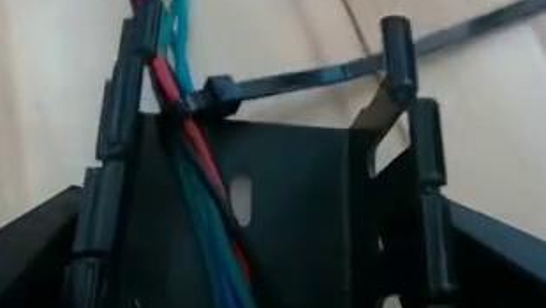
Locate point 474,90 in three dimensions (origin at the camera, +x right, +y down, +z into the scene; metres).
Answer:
(0.053, -0.017, 0.158)

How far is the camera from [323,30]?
0.156m

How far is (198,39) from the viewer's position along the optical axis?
153 mm

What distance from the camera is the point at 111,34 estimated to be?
15.2 centimetres

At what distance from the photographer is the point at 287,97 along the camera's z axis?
15.4 centimetres

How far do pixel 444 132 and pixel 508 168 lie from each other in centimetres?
1.8

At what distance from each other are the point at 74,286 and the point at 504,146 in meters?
0.121

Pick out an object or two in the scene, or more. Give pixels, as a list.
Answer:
- black ziptie (215, 95)
- black slotted duct (247, 196)

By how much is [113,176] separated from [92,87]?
6.9 cm

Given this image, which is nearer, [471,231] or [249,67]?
[471,231]

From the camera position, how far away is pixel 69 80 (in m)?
0.146

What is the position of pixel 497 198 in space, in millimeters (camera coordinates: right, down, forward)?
(56, 11, 155)

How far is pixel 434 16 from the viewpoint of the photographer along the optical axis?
162 millimetres

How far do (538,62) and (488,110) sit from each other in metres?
0.020

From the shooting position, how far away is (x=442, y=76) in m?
0.158

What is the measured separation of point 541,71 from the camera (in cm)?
16.2

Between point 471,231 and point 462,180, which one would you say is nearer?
point 471,231
